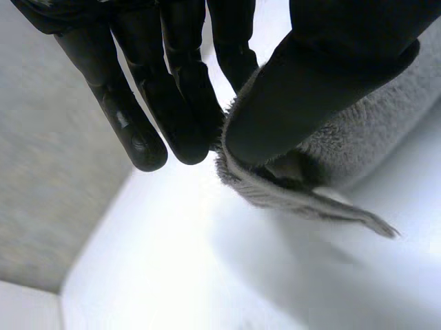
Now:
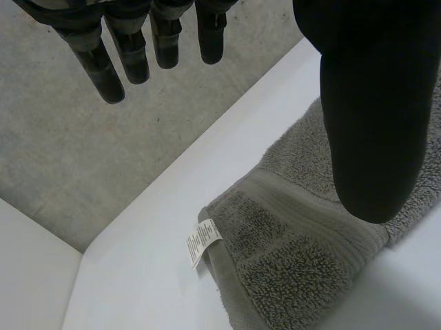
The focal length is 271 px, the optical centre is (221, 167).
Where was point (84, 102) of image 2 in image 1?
[22, 158]
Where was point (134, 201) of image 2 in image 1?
[95, 232]
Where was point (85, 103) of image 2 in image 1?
[24, 159]
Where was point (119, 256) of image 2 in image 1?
[101, 285]
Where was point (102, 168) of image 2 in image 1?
[56, 213]
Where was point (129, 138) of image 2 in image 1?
[75, 179]
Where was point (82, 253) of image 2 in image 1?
[57, 292]
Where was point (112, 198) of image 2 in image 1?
[74, 236]
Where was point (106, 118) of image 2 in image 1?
[48, 167]
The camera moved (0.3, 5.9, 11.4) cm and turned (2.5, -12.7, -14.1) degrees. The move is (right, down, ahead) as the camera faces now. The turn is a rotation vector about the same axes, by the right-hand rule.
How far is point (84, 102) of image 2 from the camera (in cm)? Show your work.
Same point in image 1: (22, 158)
Lens distortion: small
With the camera's turn undone = (22, 158) rotated by (-2.5, 12.7, 14.1) degrees = (108, 135)
Disparity in y = 135 − 102 = 33 px
Pixels from centre = 135 − 167 = -32 px
Depth = (focal length × move down − pixels from centre × move ahead) ÷ disparity = (271 × 5.9 − (-32) × 11.4) ÷ 33 = (1598.9 − (-364.8)) ÷ 33 = 1963.7 ÷ 33 = 59.5 cm
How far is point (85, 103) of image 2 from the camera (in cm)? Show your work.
Same point in image 1: (24, 159)
Lens distortion: small
With the camera's turn undone = (24, 159) rotated by (-2.5, 12.7, 14.1) degrees = (109, 136)
Disparity in y = 136 − 103 = 33 px
Pixels from centre = 136 − 167 = -31 px
Depth = (focal length × move down − pixels from centre × move ahead) ÷ disparity = (271 × 5.9 − (-31) × 11.4) ÷ 33 = (1598.9 − (-353.4)) ÷ 33 = 1952.3 ÷ 33 = 59.2 cm
